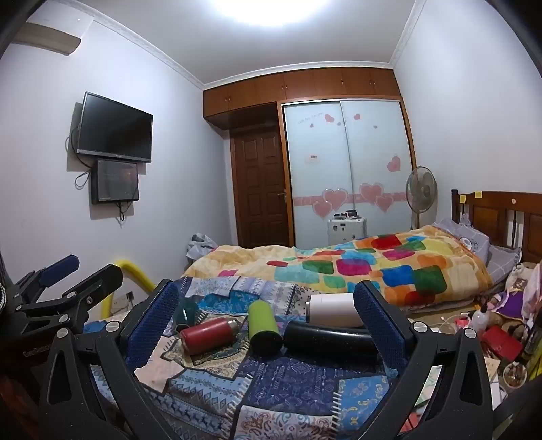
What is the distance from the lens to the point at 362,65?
1.794 meters

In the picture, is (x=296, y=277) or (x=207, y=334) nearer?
(x=207, y=334)

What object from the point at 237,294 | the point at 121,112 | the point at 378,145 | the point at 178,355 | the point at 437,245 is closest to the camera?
the point at 178,355

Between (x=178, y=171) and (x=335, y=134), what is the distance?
5.667 ft

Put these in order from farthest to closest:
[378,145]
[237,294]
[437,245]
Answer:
[378,145] → [437,245] → [237,294]

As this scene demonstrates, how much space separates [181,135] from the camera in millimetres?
1986

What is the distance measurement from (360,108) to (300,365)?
2491 mm

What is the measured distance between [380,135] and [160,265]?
2.588 metres

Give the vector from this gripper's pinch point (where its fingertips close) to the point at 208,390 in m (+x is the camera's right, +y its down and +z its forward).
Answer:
(-0.093, 0.233, 0.122)

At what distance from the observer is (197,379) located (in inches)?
11.13

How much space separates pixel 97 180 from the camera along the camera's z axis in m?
0.976

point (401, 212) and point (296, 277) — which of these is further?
point (401, 212)

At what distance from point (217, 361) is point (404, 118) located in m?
2.708

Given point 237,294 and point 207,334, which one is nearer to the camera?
point 207,334

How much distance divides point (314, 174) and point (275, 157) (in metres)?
0.877

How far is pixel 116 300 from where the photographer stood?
1.125 m

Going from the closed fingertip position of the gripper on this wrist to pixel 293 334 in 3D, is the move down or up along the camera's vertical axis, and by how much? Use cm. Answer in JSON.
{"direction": "down", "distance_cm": 17.1}

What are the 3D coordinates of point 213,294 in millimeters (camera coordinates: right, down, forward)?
(-200, 273, 769)

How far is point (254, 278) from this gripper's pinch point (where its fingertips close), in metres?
0.689

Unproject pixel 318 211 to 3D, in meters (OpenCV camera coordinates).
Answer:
(0.586, -0.141, 2.252)

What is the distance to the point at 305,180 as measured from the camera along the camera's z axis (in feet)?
7.398

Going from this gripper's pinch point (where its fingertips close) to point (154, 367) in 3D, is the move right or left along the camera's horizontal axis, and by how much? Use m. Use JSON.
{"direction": "left", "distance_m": 0.221}

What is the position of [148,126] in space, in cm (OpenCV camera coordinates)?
(-96.0, -80.4, 139.3)

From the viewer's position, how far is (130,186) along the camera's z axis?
4.145ft

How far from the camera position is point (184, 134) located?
205.1 cm

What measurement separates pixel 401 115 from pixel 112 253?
10.152 ft

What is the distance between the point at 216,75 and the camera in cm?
212.2
